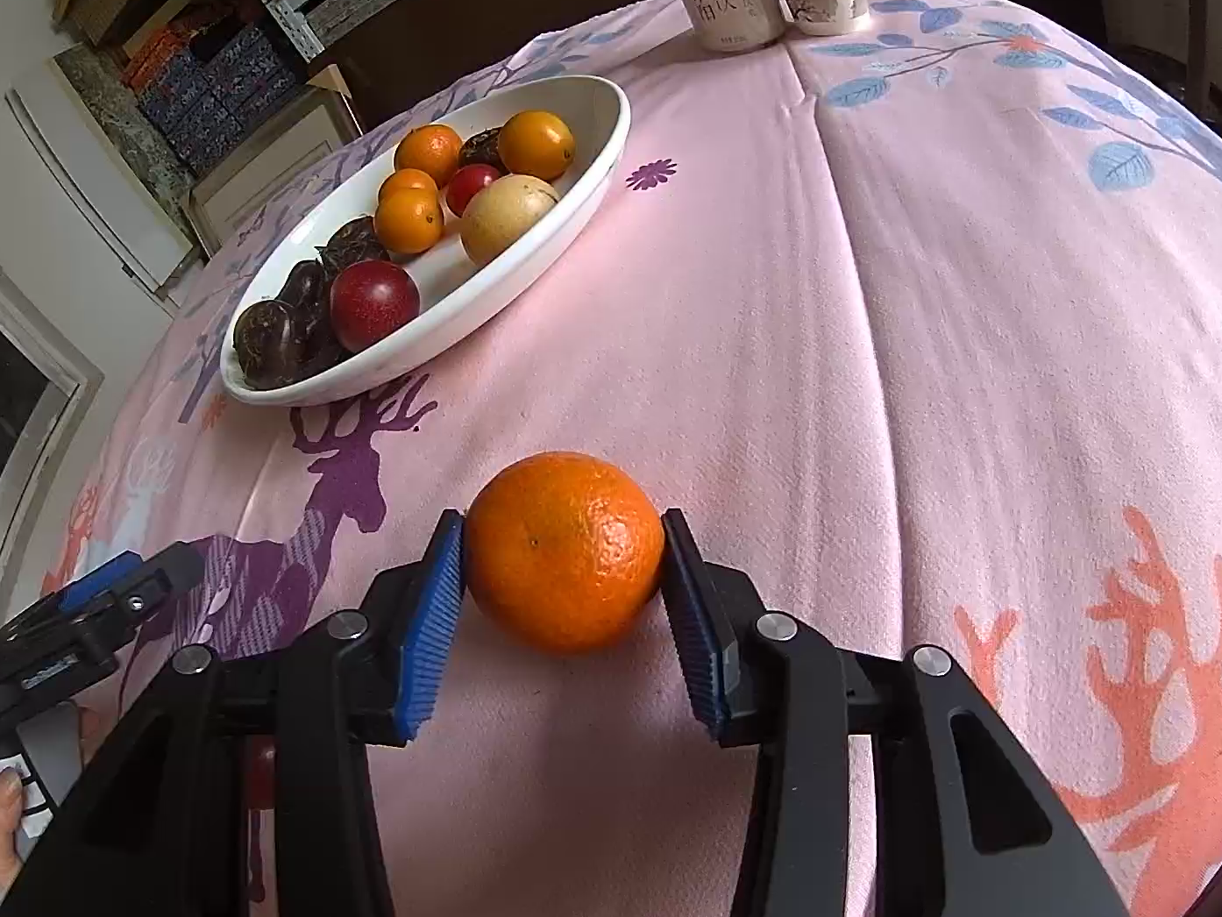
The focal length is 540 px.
Between the orange near <563, 536> and the white oval dish near <461, 295>, the more distant from the lens is the white oval dish.
In reality, the orange near <563, 536> is 4.1cm wide.
